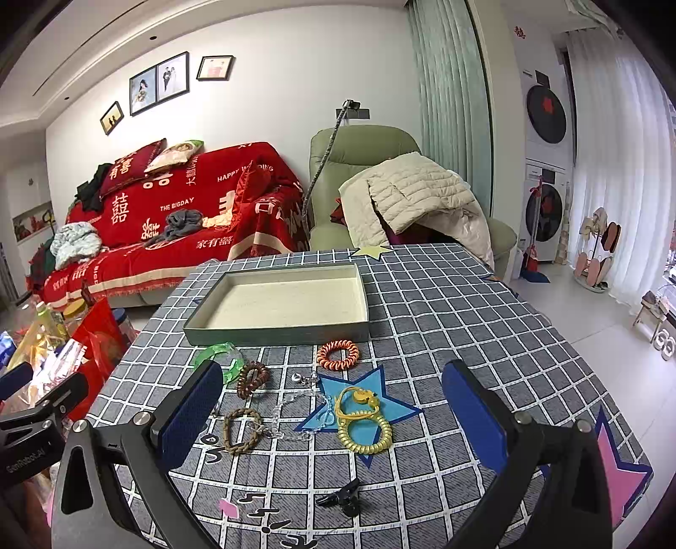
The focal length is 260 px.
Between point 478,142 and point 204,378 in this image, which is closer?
point 204,378

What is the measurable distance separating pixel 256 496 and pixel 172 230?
1.613 meters

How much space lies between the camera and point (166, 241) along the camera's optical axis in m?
1.316

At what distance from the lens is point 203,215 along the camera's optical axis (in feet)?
5.226

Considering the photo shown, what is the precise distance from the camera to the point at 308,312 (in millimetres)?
443

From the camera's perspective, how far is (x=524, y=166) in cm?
111.5

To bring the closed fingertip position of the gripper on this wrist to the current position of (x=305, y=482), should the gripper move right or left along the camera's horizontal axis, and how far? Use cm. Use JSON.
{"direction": "left", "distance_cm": 2.5}

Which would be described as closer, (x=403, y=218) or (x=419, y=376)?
(x=419, y=376)

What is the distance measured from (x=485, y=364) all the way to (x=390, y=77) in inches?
85.49

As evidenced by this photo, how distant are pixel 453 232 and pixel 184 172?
71.75 inches

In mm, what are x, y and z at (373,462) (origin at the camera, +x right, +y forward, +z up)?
(41, 207, -166)

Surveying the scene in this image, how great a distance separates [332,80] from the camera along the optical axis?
1.533 metres

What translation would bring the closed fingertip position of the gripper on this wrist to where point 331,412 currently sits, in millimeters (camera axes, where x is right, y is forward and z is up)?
(0, 136, -101)

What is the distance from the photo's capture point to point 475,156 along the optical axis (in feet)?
3.772

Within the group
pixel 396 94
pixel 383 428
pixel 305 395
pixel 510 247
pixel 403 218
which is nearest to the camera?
pixel 383 428

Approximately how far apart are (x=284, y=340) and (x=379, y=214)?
0.675 metres

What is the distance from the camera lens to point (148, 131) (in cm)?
157.5

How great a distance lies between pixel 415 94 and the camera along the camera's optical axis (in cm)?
158.2

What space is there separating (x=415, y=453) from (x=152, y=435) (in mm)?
236

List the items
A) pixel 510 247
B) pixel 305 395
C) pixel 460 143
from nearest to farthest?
pixel 305 395 < pixel 510 247 < pixel 460 143

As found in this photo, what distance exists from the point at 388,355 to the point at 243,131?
2043 mm

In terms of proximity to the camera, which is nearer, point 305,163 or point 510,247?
point 510,247

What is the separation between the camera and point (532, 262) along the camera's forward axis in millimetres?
1464

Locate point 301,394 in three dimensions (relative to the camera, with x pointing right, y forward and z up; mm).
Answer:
(-35, 290, -125)

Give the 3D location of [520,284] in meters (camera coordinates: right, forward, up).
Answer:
(1.374, 1.522, 0.031)

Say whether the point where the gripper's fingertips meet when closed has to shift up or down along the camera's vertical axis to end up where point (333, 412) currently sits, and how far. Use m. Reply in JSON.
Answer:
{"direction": "down", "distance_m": 0.101}

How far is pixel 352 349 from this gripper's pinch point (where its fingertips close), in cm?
22.1
